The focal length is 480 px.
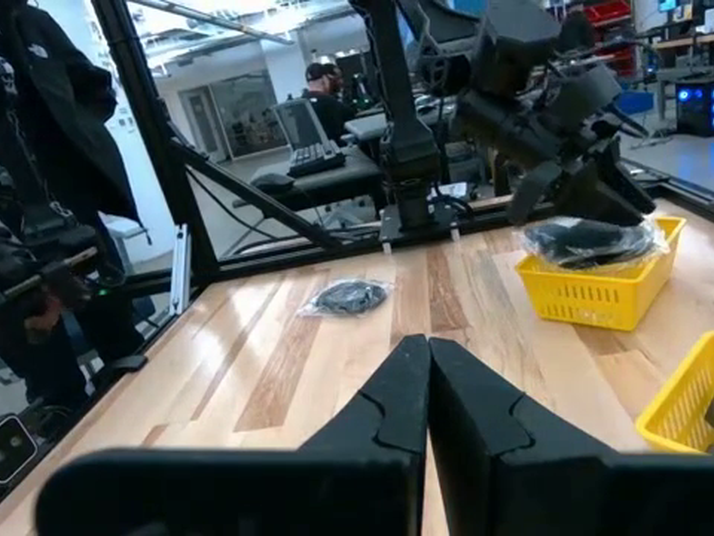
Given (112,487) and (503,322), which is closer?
(112,487)

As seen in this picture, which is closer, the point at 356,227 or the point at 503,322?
the point at 503,322

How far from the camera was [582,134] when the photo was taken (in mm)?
426

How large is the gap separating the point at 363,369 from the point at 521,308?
177mm

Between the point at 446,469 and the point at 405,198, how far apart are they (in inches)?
26.81

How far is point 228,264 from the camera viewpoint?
2.810 feet

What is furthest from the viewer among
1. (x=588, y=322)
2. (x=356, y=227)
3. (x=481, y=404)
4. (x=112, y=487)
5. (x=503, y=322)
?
(x=356, y=227)

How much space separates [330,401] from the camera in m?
0.428

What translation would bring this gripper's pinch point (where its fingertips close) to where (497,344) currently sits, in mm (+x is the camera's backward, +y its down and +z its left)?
(-337, 52, -115)

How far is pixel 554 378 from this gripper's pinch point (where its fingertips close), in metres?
0.313

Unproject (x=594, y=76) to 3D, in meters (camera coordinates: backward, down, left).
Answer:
(-0.394, -0.159, -0.198)

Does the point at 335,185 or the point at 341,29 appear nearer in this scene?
the point at 335,185

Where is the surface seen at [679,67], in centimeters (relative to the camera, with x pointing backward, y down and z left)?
(-475.4, -203.9, -328.3)

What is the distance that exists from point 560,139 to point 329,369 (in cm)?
30.5

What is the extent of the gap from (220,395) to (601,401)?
0.345 meters

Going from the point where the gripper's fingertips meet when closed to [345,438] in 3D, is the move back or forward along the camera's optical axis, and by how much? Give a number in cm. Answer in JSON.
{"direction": "back", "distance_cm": 4.7}

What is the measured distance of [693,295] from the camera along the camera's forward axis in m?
0.439

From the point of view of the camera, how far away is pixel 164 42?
4577mm

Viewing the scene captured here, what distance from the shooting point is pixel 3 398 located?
2.421m

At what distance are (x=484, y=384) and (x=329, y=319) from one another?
0.515m

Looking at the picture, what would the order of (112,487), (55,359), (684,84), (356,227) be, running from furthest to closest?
(684,84) > (55,359) > (356,227) > (112,487)

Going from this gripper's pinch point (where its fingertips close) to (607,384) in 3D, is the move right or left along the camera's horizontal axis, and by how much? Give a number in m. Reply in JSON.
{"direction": "right", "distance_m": 0.174}

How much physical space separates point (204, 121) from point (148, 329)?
4531 mm

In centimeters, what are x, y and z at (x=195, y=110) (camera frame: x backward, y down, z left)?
(-478.9, -152.4, 156.0)

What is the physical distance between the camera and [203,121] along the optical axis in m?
4.817

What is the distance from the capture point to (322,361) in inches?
19.67

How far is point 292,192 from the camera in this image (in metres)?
1.140
